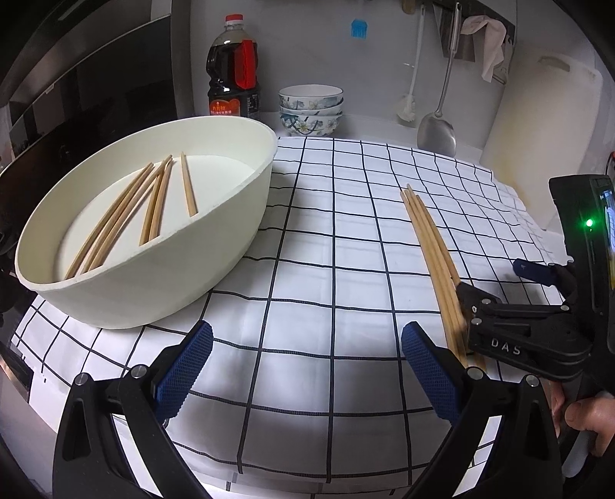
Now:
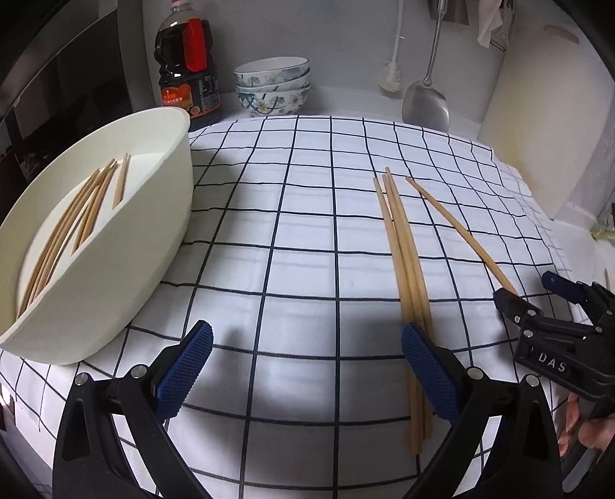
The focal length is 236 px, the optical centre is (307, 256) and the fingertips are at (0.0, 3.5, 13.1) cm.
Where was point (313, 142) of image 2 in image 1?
[349, 162]
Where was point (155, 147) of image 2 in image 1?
[223, 151]
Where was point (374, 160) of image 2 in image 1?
[398, 179]
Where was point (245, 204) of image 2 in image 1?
[304, 204]
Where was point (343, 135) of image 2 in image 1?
[371, 157]
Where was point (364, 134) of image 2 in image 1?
[389, 157]
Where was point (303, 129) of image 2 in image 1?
[339, 150]
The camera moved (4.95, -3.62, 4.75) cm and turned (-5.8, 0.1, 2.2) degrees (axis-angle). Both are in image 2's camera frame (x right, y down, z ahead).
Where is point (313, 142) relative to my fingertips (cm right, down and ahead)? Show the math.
Same point in image 1: (349, 162)
Lens distortion: too large to triangulate
Estimated depth ≈ 27.4 cm
Right of the camera ≈ 0.7 cm
Down from the camera ≈ -14.5 cm
From the fingertips = (right, down, depth) − fingertips = (0.7, -14.5, 27.4) − (0.0, 3.5, 13.1) = (0.7, -18.0, 14.3) cm
Between the fingers? no
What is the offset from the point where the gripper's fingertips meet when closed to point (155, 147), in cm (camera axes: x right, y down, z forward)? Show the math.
Same point in image 1: (223, 151)
Lens distortion: too large to triangulate
Estimated depth ≈ 21.3 cm
Right of the camera ≈ -17.9 cm
Down from the camera ≈ -12.9 cm
From the fingertips = (right, down, depth) − fingertips = (-17.9, -12.9, 21.3) − (0.0, 3.5, 13.1) = (-17.9, -16.4, 8.2) cm
Between the fingers? no
